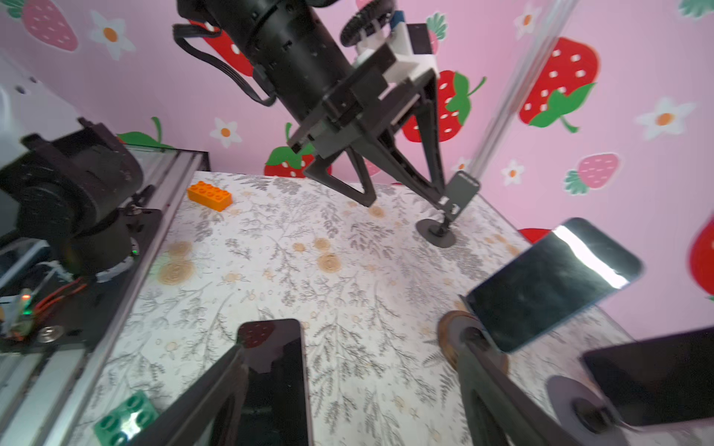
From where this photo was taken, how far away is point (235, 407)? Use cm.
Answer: ~8.6 cm
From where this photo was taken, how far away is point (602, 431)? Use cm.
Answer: ~27.9 cm
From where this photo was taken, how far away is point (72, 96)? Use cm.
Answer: ~45.4 cm
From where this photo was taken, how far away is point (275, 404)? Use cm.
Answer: ~23.7 cm
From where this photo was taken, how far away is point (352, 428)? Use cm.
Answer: ~23.7 cm
